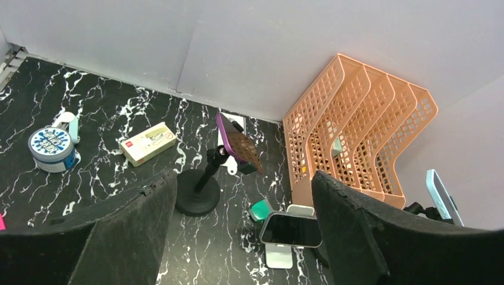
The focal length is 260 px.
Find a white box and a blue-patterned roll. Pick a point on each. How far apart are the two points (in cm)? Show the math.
White box: pixel (148, 143), depth: about 57.0 cm
Blue-patterned roll: pixel (52, 148), depth: about 45.4 cm
Offset across the image: about 13.0 cm
Depth offset = 57.0 - 45.4 = 11.6 cm
Total distance = sqrt(offset across the image^2 + depth offset^2) = sqrt(13.0^2 + 11.6^2) = 17.4 cm
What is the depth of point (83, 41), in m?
0.60
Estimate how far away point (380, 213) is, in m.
0.08
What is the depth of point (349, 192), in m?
0.10
